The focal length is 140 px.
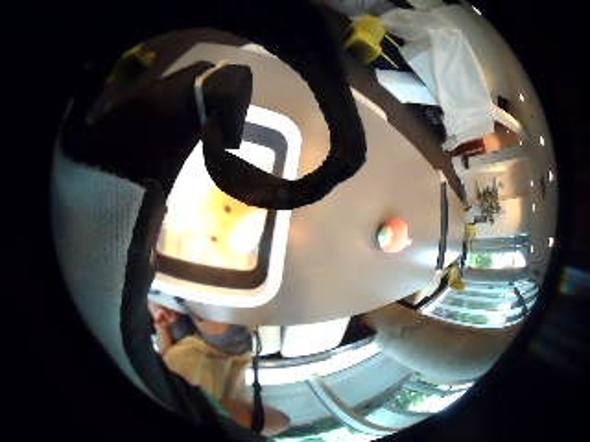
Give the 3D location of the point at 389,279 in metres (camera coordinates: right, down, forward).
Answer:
(0.417, 0.306, 0.530)

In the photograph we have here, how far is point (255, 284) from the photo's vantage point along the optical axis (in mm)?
256

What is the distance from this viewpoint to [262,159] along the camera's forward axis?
1.087 ft

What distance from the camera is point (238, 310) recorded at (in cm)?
30.7

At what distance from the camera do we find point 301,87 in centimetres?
38.9

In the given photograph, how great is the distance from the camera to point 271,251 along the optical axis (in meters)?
0.262

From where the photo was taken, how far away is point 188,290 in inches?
7.44

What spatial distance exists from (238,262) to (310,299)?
248 millimetres

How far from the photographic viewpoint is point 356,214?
45.3cm

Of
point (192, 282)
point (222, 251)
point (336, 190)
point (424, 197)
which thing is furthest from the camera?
point (424, 197)

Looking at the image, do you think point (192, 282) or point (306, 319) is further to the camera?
point (306, 319)

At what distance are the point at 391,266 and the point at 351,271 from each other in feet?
0.844

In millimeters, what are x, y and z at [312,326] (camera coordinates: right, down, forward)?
(82, 723, 717)

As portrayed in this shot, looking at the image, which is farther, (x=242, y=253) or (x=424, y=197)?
(x=424, y=197)

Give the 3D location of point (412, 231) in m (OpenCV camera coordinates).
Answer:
(0.593, 0.097, 0.601)

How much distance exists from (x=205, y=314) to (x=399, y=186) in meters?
0.872

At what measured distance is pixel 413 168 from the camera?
0.635 m

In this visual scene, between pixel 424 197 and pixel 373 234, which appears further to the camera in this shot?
pixel 424 197

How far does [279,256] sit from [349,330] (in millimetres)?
1512

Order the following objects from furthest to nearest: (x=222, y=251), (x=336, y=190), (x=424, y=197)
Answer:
(x=424, y=197), (x=336, y=190), (x=222, y=251)

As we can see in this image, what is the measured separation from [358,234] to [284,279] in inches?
11.14

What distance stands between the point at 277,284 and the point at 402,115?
3.756 metres

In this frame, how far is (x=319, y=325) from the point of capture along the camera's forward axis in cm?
73.2
